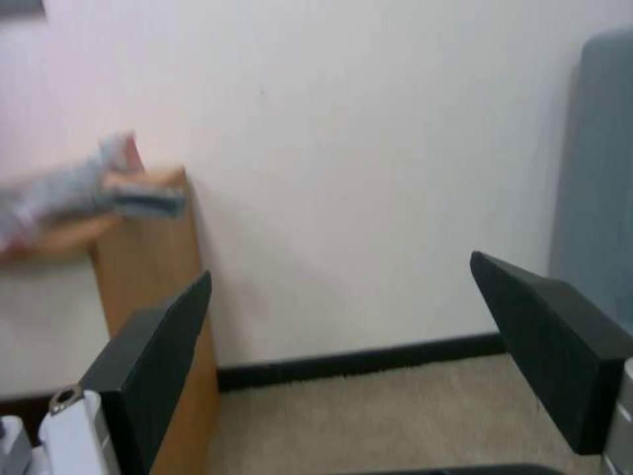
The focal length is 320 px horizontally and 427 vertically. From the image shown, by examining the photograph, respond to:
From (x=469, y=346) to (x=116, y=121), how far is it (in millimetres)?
916

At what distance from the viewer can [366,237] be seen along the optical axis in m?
0.747

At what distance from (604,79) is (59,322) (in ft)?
3.053

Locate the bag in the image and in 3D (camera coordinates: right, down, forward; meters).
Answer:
[59, 192], at (-0.311, -0.042, 0.386)

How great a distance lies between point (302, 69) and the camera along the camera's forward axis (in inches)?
25.57

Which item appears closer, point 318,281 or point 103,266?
point 103,266

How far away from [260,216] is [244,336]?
0.785 ft

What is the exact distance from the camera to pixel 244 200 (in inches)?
27.99

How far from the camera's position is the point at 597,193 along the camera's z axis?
62.4cm

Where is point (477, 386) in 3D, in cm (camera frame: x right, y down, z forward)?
(39.2, 27.0, 78.1)

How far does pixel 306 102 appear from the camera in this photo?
0.666 m

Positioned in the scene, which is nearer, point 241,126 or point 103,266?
point 103,266

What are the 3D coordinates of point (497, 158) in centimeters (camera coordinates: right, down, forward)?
(40.3, -13.4, 71.4)

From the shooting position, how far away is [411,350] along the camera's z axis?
32.70 inches

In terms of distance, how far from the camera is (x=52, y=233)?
14.76 inches

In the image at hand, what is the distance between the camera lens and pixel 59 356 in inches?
16.28

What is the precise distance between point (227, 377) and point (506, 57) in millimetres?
842

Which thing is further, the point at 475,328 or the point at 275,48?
the point at 475,328
